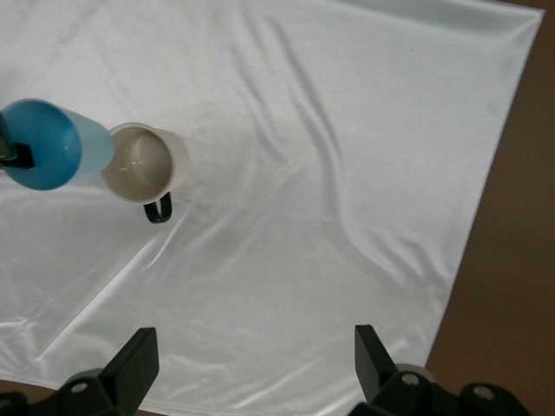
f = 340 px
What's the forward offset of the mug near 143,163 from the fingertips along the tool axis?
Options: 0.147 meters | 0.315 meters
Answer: 0.315 meters
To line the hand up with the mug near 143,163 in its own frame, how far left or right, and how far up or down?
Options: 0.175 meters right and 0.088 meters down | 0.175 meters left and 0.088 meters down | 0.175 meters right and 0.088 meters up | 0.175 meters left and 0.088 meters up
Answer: 0.175 meters left and 0.088 meters up
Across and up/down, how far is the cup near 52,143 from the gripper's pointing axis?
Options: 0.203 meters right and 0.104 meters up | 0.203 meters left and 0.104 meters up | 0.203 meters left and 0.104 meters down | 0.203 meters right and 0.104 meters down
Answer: 0.203 meters left and 0.104 meters up
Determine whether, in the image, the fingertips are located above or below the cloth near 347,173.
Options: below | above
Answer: below
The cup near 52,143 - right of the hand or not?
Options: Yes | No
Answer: No
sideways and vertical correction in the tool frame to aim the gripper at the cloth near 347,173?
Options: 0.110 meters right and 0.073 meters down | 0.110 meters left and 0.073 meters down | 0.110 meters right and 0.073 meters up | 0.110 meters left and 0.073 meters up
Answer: 0.110 meters right and 0.073 meters up
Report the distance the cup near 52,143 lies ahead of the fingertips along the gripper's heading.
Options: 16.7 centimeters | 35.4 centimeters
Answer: 16.7 centimeters
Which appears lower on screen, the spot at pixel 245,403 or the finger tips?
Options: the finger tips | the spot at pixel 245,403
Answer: the spot at pixel 245,403
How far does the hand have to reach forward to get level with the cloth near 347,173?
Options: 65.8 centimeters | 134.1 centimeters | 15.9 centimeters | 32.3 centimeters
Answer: 32.3 centimeters
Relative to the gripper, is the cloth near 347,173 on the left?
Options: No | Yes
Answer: No
